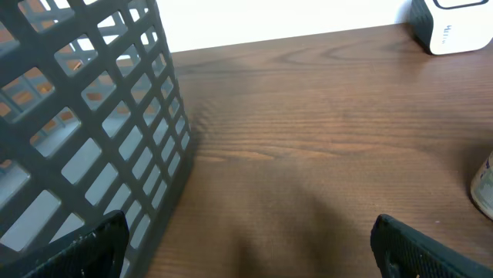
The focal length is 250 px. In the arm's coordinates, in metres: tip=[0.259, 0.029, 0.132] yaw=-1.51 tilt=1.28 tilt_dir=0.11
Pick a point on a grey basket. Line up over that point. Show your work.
Grey basket: pixel (96, 157)
Going straight down, the gripper lands: below the image
Gap right in the image ~ -0.093 m
Gap up in the image ~ 0.056 m
Image right, in the arm's axes = (cos(yaw), sin(yaw)) = (cos(-1.51), sin(-1.51)) = (0.061, -0.998)
Image up, in the arm's axes = (-sin(yaw), cos(yaw)) = (0.998, 0.061)
Move = gap right * image right + gap up * image up = -0.093 * (0.061, -0.998) + 0.056 * (0.998, 0.061) = (0.050, 0.096) m
Goal = tip + move = (0.259, 0.029) + (0.050, 0.096) = (0.309, 0.125) m
Length of the move = sqrt(0.050**2 + 0.096**2) = 0.108 m
Lined up before the move (within 0.02 m)? 0.108 >= 0.02, so no
